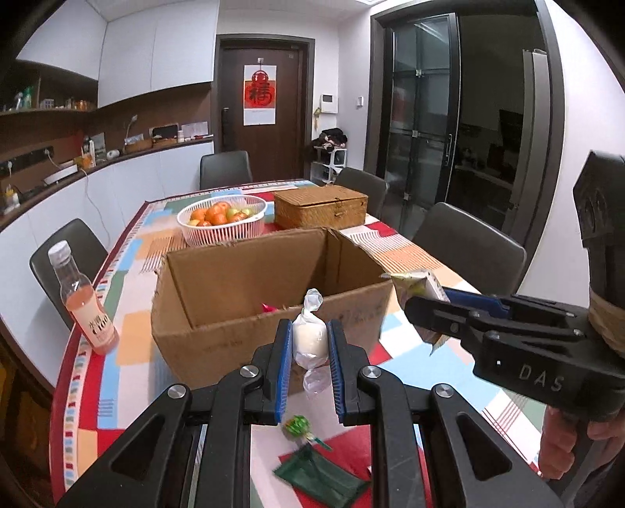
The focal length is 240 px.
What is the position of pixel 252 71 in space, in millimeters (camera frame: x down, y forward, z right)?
(-1933, 1756, -573)

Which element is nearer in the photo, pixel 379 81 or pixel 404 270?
pixel 404 270

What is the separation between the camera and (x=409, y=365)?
0.31 meters

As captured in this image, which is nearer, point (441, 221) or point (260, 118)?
point (441, 221)

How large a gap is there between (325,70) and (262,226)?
7.451 ft

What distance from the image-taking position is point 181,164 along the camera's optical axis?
5.318ft

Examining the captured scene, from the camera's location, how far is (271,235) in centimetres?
31.4

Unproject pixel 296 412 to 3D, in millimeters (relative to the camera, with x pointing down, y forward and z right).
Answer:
(179, 254, -17)

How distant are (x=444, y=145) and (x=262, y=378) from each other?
5.482 feet

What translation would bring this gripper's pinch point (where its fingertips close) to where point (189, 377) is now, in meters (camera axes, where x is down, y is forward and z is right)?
(0.071, 0.058, -0.113)

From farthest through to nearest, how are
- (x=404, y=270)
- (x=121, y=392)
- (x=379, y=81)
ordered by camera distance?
1. (x=379, y=81)
2. (x=404, y=270)
3. (x=121, y=392)

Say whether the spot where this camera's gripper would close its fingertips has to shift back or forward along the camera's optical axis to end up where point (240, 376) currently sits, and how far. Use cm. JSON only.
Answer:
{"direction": "back", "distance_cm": 5.4}

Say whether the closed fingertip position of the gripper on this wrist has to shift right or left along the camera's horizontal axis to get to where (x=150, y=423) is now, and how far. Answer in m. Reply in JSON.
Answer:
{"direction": "left", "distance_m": 0.049}

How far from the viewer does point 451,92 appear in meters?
1.02

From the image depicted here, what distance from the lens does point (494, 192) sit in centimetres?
206.8

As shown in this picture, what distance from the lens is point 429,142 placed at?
1.36 metres

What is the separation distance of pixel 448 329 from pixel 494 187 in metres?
2.96

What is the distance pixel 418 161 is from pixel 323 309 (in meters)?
1.73

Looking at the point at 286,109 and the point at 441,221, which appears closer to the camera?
the point at 441,221

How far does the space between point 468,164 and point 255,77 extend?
8.556ft

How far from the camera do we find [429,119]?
1291mm

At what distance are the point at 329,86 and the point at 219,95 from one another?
1.10 m

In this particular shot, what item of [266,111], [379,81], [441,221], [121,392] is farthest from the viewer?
[266,111]

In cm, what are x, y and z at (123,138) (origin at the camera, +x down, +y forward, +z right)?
(-114.5, 144.2, -168.1)

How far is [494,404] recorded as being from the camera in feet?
0.76

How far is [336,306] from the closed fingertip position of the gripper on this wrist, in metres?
0.08

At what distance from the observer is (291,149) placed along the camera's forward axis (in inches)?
93.91
